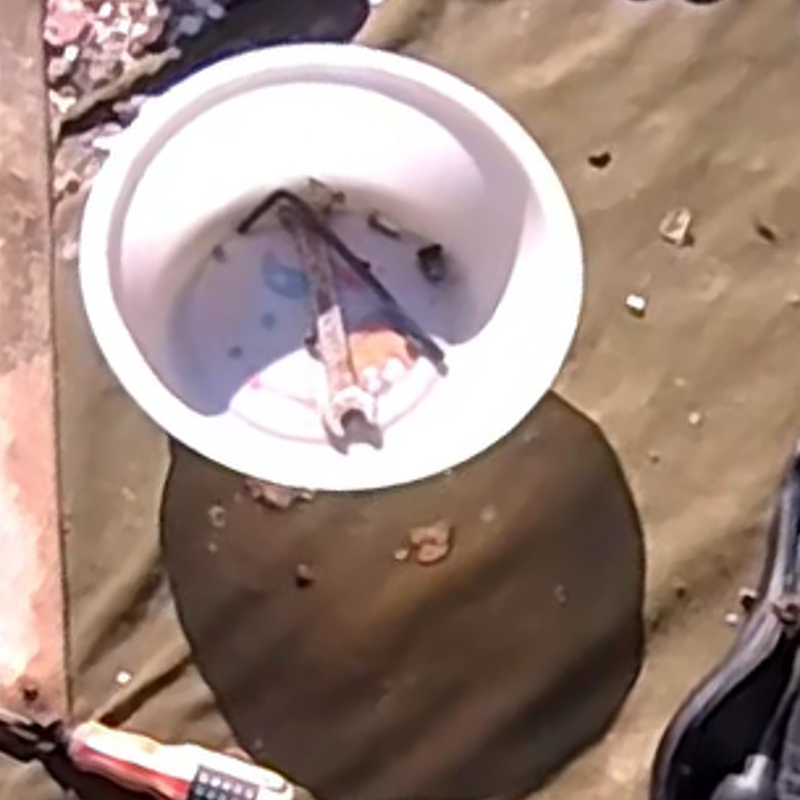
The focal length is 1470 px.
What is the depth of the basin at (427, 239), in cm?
79.6
